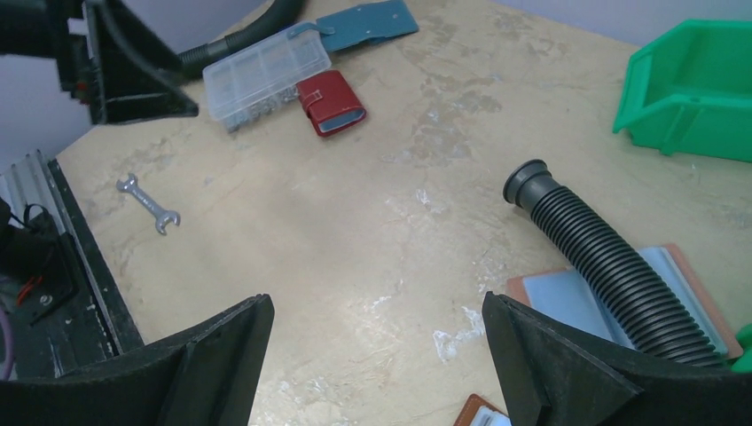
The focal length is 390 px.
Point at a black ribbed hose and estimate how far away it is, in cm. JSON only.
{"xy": [667, 336], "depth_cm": 27.1}
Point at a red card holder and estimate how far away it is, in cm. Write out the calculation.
Pixel: (332, 106)
Edges: (305, 114), (352, 90)
Apparent size = √((352 - 305)² + (114 - 90)²) = 53 px
Physical size ≈ 7.6 cm
Distance from the camera = focal length × physical size / apparent size = 390 × 7.6 / 53 = 55.9 cm
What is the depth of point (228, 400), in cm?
10.5
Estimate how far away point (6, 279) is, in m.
0.52
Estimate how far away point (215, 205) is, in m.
0.54
